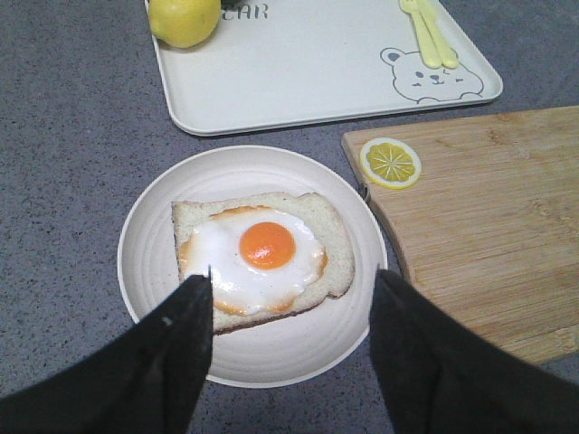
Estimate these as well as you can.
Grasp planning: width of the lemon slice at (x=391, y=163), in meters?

0.057 meters.

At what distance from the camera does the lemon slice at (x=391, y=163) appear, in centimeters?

41.0 centimeters.

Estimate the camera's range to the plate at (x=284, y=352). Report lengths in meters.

0.312 meters.

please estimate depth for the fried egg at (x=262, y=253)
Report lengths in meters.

0.328 meters.

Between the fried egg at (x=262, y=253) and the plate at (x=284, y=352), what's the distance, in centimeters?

7.1 centimeters.

